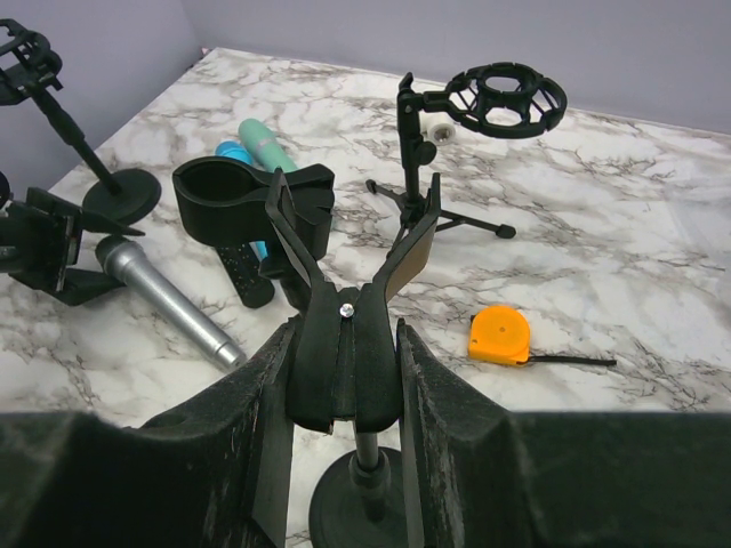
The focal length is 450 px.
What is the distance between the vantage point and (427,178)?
596 millimetres

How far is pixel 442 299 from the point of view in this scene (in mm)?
487

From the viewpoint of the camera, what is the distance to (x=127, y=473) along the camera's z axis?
0.149 feet

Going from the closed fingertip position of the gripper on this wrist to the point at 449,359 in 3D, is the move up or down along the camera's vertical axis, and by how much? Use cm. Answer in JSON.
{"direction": "down", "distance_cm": 6.3}

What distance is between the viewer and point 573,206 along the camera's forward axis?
0.541 m

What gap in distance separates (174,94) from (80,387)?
0.547 m

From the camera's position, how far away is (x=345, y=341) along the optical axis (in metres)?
0.133

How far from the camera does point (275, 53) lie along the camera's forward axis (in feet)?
2.739

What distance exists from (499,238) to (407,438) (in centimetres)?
44.5

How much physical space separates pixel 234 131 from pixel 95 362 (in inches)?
15.70

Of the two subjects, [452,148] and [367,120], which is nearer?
[452,148]

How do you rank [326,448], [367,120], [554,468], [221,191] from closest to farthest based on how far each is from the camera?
[554,468] → [221,191] → [326,448] → [367,120]

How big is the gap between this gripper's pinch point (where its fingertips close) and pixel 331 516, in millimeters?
280

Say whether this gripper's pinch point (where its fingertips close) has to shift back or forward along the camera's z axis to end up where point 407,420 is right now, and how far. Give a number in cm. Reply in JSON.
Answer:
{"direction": "back", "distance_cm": 3.4}

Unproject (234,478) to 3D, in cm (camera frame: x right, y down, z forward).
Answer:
(-2.1, 3.2, 7.1)

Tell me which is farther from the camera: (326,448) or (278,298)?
(278,298)

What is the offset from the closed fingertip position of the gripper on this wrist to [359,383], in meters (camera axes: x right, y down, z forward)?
(0.004, 0.009, -0.028)

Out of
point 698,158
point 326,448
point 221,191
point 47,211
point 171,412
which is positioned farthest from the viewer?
point 698,158

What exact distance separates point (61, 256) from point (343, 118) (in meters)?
0.429

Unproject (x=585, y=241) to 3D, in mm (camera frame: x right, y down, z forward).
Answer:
(248, -40, 509)

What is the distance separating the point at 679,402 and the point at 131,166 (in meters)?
0.760

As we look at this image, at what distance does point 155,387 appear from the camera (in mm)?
465

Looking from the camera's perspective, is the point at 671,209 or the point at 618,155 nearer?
the point at 671,209

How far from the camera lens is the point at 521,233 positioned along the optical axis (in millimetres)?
527

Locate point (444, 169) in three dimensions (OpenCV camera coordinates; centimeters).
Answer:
(10.2, -14.4, 60.3)

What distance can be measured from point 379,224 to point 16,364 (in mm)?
448

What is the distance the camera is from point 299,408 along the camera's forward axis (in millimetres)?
114
